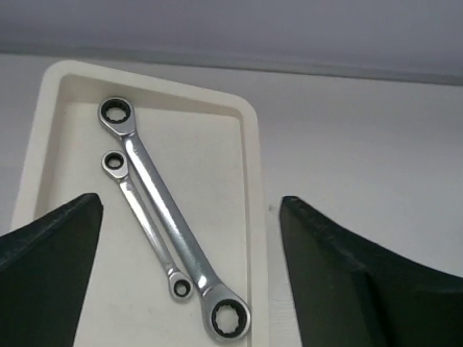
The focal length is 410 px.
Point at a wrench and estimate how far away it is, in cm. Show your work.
Pixel: (116, 110)
Edges: (114, 97), (238, 340)
Size in the image = sqrt((238 - 114)^2 + (340 - 97)^2) = 273 px
Physical size ≈ 22.9 cm
Depth = focal length * physical size / size in the image = 410 * 22.9 / 273 = 34.4 cm
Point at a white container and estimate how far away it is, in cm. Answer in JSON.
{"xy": [143, 345], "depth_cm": 29.8}
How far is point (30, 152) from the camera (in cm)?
31.0
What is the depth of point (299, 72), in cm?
76.2
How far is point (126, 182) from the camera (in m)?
0.35
